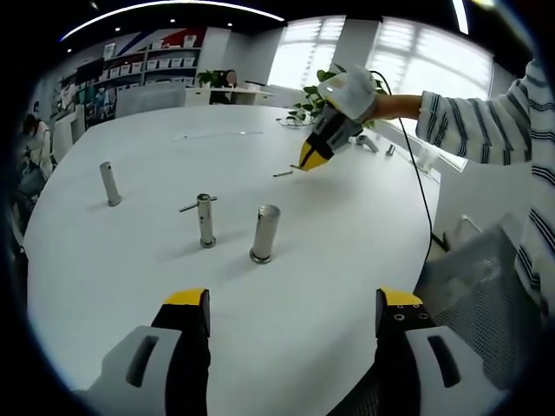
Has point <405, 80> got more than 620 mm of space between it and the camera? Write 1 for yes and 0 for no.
1

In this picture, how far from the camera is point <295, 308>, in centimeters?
Close to 16.1 cm.

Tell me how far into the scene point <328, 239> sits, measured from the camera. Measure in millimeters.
249 mm or so.

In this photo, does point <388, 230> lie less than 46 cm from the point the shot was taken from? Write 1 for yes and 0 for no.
1

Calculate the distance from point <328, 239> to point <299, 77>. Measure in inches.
Roughly 141.6 in in a straight line.

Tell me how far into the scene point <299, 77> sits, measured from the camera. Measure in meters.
The camera is 2.773 m from point <299, 77>.

